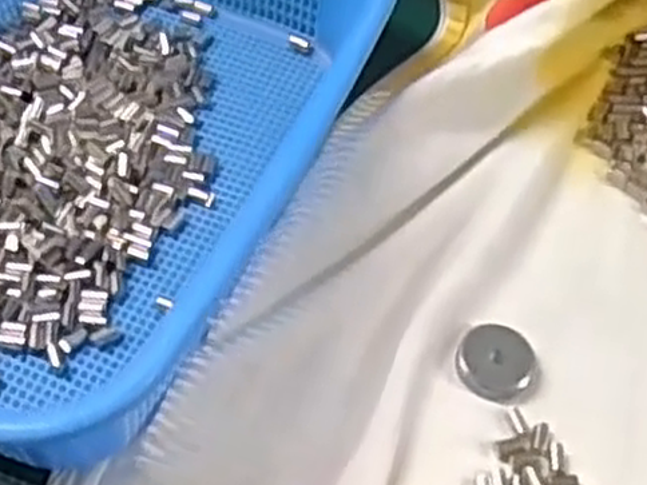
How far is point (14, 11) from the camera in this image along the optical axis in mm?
491

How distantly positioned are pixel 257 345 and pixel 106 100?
5.72 inches

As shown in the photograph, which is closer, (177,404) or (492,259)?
(177,404)

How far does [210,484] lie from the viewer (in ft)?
1.216

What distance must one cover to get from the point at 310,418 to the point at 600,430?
0.110m

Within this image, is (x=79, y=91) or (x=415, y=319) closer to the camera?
(x=415, y=319)

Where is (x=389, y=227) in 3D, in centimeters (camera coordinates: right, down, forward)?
(2.7, -0.6, 42.6)

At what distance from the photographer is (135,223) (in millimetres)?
428

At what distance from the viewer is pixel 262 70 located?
48.5 cm

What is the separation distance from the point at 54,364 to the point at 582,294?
0.709 feet

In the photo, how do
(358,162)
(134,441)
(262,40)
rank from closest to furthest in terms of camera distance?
(134,441) < (358,162) < (262,40)

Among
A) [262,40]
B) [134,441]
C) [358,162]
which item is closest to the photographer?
[134,441]

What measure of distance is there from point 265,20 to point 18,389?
0.226 m

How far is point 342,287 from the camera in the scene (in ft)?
1.352

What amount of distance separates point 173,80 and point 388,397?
0.619 ft

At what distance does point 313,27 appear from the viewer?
494 millimetres

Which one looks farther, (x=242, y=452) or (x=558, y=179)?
(x=558, y=179)

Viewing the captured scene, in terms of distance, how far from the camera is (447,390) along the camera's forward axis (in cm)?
39.9

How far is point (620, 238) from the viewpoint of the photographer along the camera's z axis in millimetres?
448

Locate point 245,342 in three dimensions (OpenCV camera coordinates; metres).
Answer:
(-0.031, 0.039, 0.396)

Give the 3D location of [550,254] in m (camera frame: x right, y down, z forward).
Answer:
(0.095, 0.005, 0.436)

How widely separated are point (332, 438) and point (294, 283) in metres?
0.062

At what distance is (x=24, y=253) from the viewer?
1.342 feet
